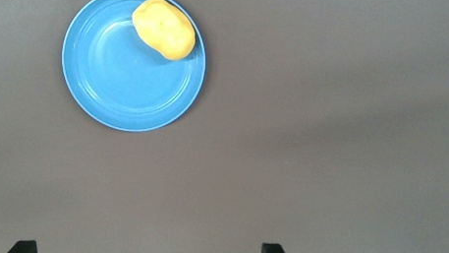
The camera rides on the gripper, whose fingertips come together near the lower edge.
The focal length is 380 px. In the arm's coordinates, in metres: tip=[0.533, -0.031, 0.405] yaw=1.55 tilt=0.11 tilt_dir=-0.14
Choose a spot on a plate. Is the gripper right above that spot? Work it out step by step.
Plate: pixel (117, 87)
Spot straight below the gripper: (171, 91)
Error right in the image ≈ -0.079 m
Error up in the image ≈ 0.007 m
Image right, in the arm's axes = (cos(yaw), sin(yaw)) = (cos(1.55), sin(1.55)) = (0.021, 1.000)
Image up, in the arm's axes = (-sin(yaw), cos(yaw)) = (-1.000, 0.021)
Move = error right · image right + error up · image up = -0.079 · (0.021, 1.000) + 0.007 · (-1.000, 0.021) = (-0.009, -0.079) m
Goal = tip + move = (0.533, -0.031) + (-0.009, -0.079) = (0.524, -0.110) m
Length of the move = √((-0.009)² + (-0.079)²) = 0.080 m
Lined up (within 0.02 m)? 0.080 ≥ 0.02, so no
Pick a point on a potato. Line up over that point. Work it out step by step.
Potato: pixel (163, 29)
Spot straight below the gripper: (171, 91)
Error right in the image ≈ -0.009 m
Error up in the image ≈ 0.090 m
Image right, in the arm's axes = (cos(yaw), sin(yaw)) = (cos(1.55), sin(1.55)) = (0.021, 1.000)
Image up, in the arm's axes = (-sin(yaw), cos(yaw)) = (-1.000, 0.021)
Move = error right · image right + error up · image up = -0.009 · (0.021, 1.000) + 0.090 · (-1.000, 0.021) = (-0.090, -0.007) m
Goal = tip + move = (0.533, -0.031) + (-0.090, -0.007) = (0.443, -0.038) m
Length of the move = √((-0.090)² + (-0.007)²) = 0.090 m
Already lined up (within 0.02 m)? 0.090 ≥ 0.02, so no
